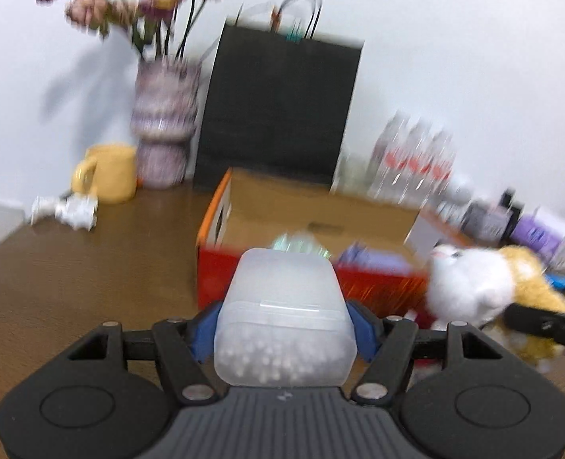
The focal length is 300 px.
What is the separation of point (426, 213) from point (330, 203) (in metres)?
0.17

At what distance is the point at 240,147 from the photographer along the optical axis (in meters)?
0.52

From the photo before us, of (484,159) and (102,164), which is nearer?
(102,164)

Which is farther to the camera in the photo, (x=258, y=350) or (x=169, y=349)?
(x=258, y=350)

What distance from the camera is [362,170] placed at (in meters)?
0.64

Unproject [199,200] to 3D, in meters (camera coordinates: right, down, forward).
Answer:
(-0.146, -0.051, 0.506)

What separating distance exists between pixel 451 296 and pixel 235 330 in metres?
0.14

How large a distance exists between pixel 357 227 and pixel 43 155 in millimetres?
791

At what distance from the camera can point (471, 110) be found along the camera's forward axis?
60.2cm

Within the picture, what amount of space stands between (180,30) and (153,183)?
339mm

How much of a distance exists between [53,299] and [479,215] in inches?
34.71

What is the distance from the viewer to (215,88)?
0.47 metres

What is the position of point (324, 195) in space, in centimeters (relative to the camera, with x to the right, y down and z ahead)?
(6.4, -5.3, 45.2)

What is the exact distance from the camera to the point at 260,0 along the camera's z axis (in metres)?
0.49

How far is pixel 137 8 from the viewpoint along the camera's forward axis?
318mm

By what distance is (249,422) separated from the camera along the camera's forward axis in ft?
0.16

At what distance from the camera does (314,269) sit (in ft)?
0.48

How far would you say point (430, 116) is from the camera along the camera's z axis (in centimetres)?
61.1

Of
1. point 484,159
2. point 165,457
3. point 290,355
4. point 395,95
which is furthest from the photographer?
point 484,159

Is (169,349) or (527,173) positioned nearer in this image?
(169,349)

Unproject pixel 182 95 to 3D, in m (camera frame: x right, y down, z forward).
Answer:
(-0.179, -0.241, 0.472)

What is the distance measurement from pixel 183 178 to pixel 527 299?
23.41 inches

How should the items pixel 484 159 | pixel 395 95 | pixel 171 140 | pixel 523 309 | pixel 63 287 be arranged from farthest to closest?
pixel 484 159
pixel 395 95
pixel 171 140
pixel 63 287
pixel 523 309
